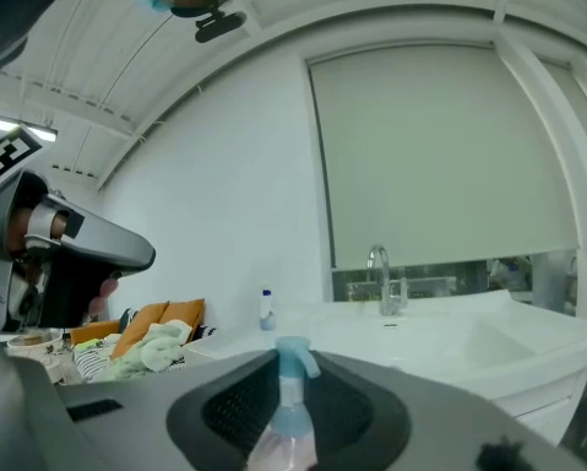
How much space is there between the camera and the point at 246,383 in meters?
0.067

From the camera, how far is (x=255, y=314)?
0.861m

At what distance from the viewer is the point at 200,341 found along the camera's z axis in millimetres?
412

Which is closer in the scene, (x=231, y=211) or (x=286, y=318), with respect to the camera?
(x=286, y=318)

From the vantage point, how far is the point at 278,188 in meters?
0.922

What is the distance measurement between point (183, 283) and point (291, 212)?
0.892 meters

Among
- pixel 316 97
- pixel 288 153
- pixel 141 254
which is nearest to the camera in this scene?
pixel 141 254

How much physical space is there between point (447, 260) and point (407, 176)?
45.6 cm

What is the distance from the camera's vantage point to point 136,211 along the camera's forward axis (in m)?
1.618

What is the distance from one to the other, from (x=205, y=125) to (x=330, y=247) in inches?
53.12

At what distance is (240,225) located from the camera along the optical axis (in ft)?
3.223

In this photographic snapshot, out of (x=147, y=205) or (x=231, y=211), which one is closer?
(x=231, y=211)

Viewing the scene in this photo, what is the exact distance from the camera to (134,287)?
1.463m

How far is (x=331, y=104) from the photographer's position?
42.35 inches

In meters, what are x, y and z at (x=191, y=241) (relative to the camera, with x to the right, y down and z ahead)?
(-0.673, 0.025, 1.136)

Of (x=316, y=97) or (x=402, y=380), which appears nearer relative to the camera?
(x=402, y=380)

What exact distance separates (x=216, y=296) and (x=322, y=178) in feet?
2.922

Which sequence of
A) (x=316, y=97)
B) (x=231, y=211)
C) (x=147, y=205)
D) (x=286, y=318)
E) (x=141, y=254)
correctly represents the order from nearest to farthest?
(x=141, y=254), (x=286, y=318), (x=231, y=211), (x=316, y=97), (x=147, y=205)

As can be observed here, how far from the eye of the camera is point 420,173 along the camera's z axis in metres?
0.809

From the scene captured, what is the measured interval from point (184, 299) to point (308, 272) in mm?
904

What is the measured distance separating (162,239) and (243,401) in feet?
5.285

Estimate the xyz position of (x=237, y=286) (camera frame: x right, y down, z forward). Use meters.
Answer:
(-0.301, 0.266, 0.930)

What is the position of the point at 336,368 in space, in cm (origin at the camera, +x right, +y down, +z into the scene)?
(2.1, 6.4, 7.5)
